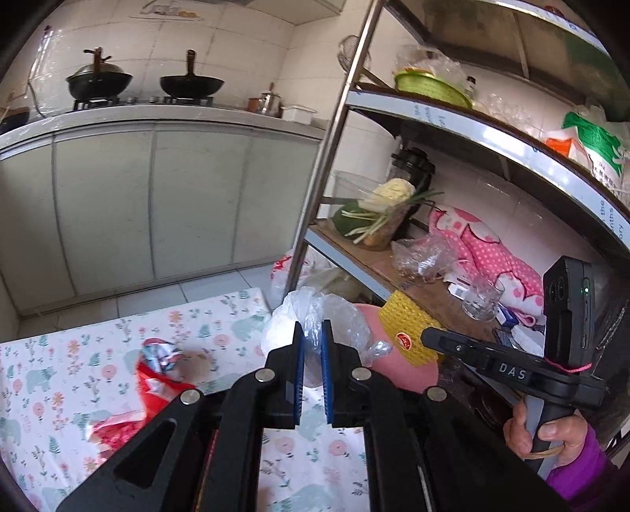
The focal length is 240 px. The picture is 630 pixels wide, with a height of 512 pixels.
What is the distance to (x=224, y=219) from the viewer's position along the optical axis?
3.263 ft

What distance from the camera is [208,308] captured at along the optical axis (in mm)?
341

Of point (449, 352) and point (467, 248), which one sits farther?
point (467, 248)

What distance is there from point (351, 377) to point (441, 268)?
519 millimetres

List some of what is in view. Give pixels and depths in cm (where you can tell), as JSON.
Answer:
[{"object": "crumpled clear plastic bag", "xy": [339, 319]}, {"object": "crumpled colourful wrapper", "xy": [160, 351], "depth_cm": 22.2}, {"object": "floral tablecloth", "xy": [79, 355]}, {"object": "metal shelf rack", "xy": [433, 129]}, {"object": "glass", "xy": [480, 299]}]

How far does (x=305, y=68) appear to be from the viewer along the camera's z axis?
103.7 cm

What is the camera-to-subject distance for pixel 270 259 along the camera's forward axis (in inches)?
52.69

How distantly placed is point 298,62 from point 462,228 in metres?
1.310

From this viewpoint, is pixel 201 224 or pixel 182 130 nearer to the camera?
pixel 182 130

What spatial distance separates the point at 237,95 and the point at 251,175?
27.26 inches

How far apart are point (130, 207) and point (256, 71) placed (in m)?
1.115

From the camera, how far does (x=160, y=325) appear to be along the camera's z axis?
285mm

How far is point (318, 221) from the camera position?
67.8 cm

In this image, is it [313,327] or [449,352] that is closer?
[313,327]

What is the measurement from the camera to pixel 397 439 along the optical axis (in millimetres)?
48

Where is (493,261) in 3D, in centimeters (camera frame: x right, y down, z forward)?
(50.1, -1.8, 54.0)

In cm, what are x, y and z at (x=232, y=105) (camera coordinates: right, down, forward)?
(-48.7, -97.1, 115.7)

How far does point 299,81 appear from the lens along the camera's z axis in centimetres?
109.1
